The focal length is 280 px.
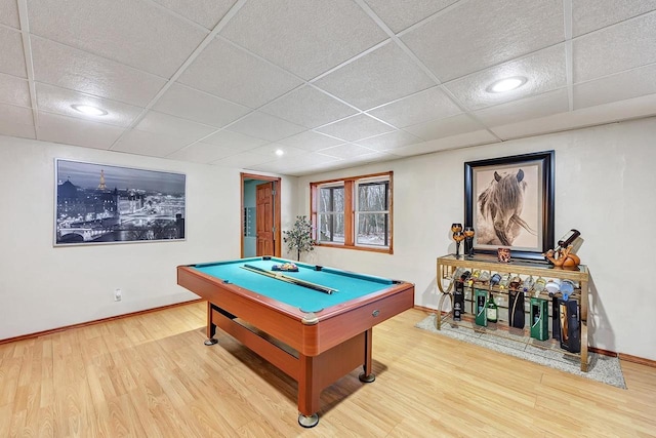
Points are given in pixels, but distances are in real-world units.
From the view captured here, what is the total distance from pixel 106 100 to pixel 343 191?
3826 mm

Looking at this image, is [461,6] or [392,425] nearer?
[461,6]

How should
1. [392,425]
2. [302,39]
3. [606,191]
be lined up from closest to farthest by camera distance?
1. [302,39]
2. [392,425]
3. [606,191]

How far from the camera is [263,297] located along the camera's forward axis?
2041 mm

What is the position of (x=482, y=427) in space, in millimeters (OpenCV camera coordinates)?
(1013, 1366, 1841)

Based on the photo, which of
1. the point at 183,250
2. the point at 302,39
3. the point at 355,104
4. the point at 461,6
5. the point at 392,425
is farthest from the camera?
the point at 183,250

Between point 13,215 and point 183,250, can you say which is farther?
point 183,250

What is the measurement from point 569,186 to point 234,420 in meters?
3.81

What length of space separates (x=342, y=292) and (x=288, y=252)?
12.3 feet

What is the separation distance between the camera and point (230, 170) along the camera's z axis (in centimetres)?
497

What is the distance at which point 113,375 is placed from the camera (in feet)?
7.95

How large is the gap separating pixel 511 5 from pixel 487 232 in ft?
9.34

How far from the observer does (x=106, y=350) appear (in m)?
2.90

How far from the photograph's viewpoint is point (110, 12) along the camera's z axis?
1243 millimetres

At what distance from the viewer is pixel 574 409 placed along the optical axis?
201cm

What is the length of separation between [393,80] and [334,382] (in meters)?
2.22

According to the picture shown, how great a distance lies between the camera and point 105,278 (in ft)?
12.2

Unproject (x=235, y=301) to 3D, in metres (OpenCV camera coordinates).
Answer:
(-0.73, 0.65, 2.22)

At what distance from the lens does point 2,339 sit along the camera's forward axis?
3.09 metres

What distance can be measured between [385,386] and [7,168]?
454cm

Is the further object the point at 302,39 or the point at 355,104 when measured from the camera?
the point at 355,104

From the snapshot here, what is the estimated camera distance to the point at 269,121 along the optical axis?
8.65 feet

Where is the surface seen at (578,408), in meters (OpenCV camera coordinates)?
(1.80, 1.36, 2.02)
